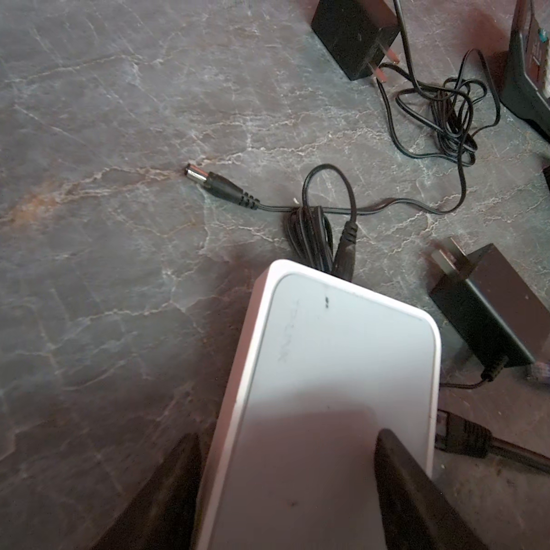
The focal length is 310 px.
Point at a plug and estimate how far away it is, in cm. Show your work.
Position in the image: (356, 27)
Opposite edges: (320, 40), (393, 40)
Span in pixels = 393 - 320 = 73 px
Real span ≈ 4.9 cm
Distance = focal length × real span / span in pixels = 310 × 4.9 / 73 = 20.8 cm
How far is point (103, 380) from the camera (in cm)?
10.5
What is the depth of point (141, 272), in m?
0.122
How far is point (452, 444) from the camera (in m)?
0.127
